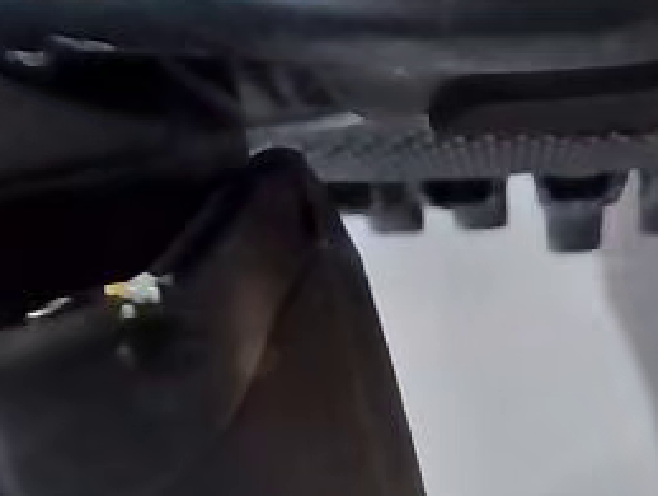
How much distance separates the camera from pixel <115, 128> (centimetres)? 6.6 centimetres
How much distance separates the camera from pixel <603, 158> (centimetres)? 7.8 centimetres
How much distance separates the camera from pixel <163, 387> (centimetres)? 5.8 centimetres
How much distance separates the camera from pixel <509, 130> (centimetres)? 7.2 centimetres
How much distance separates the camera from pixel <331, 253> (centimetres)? 7.1 centimetres
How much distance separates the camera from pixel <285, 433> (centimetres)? 6.3 centimetres
